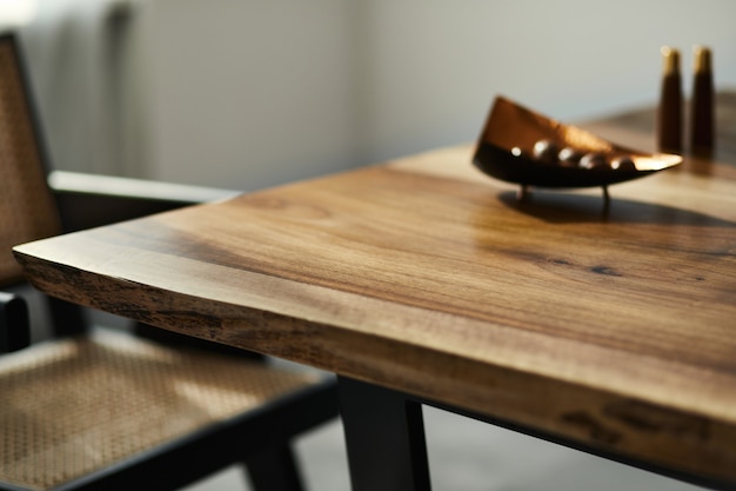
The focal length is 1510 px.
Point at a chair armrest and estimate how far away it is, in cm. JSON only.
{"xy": [121, 197], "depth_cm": 269.8}
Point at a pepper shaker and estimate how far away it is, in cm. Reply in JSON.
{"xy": [702, 104], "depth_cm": 272.5}
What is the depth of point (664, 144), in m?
2.731
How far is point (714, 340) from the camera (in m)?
1.727
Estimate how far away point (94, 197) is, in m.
2.790
